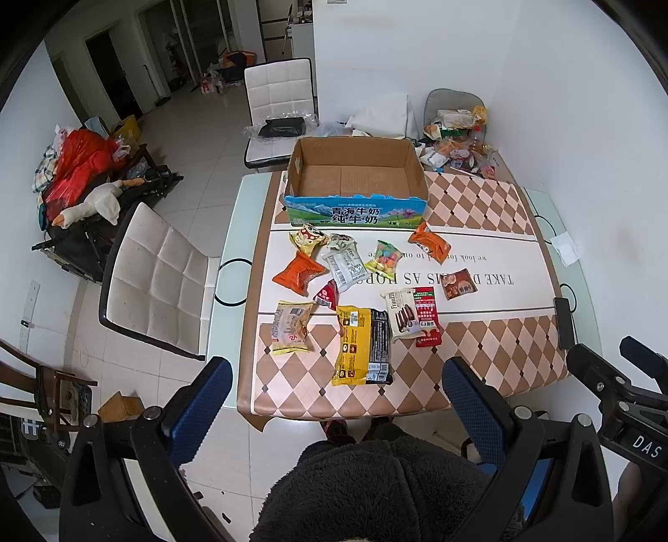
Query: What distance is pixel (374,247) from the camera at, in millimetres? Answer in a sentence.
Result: It's roughly 612mm from the lens.
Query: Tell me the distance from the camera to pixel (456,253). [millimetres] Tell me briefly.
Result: Approximately 603mm.
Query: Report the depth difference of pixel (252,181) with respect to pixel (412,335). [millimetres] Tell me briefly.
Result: by 229mm
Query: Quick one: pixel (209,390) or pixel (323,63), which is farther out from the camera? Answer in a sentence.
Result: Pixel (323,63) is more distant.
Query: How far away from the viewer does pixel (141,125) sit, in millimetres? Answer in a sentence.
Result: It's roughly 2417mm from the lens.
